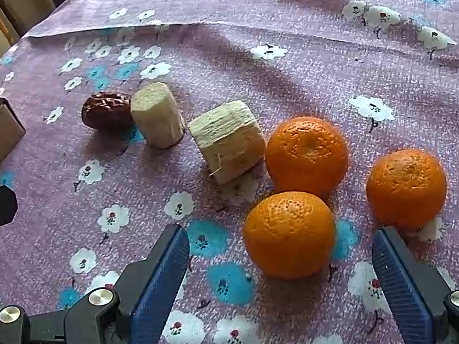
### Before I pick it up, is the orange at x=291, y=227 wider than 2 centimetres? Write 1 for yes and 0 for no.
1

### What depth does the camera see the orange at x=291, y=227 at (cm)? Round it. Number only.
12

